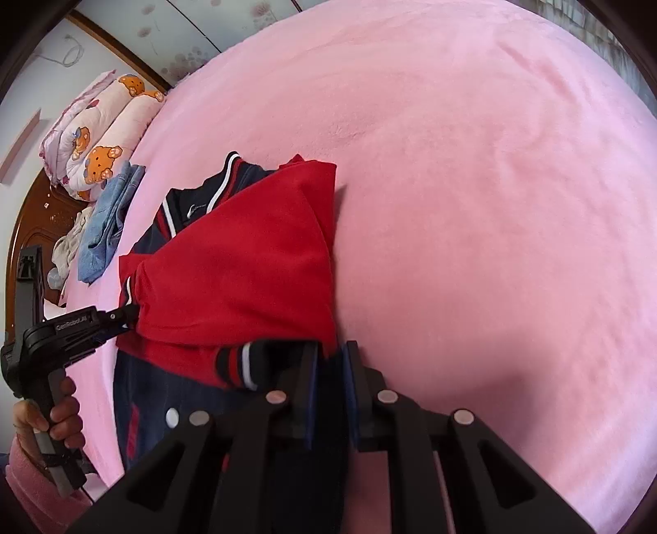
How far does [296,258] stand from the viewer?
13.0 centimetres

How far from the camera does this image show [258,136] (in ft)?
0.750

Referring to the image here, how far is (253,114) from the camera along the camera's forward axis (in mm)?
260

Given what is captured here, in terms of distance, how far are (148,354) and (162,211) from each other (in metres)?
0.164

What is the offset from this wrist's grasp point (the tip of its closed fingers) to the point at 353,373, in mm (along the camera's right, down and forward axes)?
(8, -3, -40)

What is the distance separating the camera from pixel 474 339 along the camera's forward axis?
0.314 feet

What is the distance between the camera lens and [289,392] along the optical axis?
8.1cm

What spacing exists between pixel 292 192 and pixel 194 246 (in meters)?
0.084

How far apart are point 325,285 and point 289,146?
5.61 inches

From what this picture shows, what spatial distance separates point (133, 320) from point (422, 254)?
0.266 m

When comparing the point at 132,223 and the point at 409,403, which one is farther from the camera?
the point at 132,223

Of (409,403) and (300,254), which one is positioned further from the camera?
(300,254)

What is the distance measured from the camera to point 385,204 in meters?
0.135

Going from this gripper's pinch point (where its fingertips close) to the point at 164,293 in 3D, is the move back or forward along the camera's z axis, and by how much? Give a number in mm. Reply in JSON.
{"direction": "forward", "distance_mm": 48}

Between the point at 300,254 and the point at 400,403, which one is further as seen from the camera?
the point at 300,254

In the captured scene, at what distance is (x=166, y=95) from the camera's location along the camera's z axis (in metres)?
0.909

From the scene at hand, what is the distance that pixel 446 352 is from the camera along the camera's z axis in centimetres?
10.0

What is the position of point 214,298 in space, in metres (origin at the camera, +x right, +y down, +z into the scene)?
(-0.071, 0.010, 0.143)

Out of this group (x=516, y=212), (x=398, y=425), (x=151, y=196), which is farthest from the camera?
(x=151, y=196)

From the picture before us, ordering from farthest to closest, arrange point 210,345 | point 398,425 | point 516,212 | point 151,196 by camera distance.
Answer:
point 151,196 → point 210,345 → point 516,212 → point 398,425

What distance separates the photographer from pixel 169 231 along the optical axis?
0.766 feet

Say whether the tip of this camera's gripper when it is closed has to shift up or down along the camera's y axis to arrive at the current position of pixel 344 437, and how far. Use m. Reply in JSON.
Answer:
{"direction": "down", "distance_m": 0.039}

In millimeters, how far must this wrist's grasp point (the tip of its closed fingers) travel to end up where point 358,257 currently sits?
52

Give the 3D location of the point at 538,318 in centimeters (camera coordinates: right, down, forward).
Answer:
(9.5, 1.6, 8.4)

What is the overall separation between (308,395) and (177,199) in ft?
0.903

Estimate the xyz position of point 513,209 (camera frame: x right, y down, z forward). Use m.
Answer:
(0.097, -0.038, 0.102)

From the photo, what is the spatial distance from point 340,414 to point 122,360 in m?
0.293
